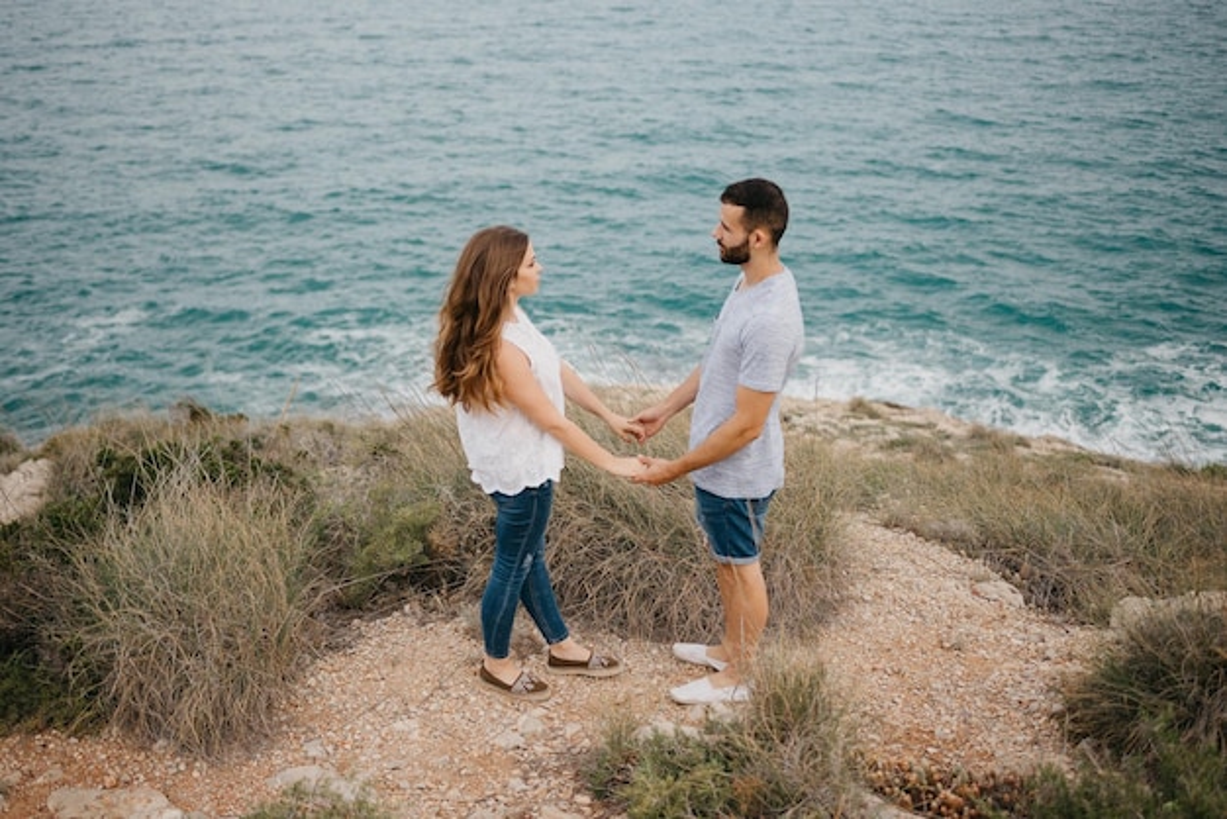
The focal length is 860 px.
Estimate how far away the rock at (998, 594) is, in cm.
569.9
